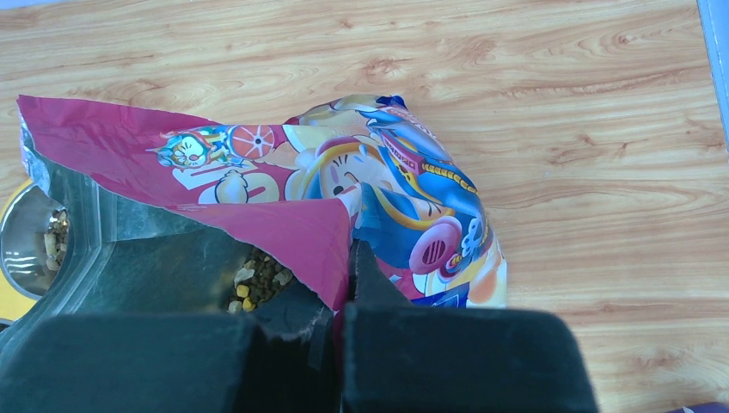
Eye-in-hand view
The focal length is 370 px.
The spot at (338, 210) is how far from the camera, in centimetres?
roughly 12.0cm
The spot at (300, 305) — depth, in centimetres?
roughly 8.1cm
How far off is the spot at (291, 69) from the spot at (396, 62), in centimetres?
roughly 12.8cm
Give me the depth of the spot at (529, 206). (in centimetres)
roughly 40.4cm
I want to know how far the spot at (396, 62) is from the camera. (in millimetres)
roughly 438mm
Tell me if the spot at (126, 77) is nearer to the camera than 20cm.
no
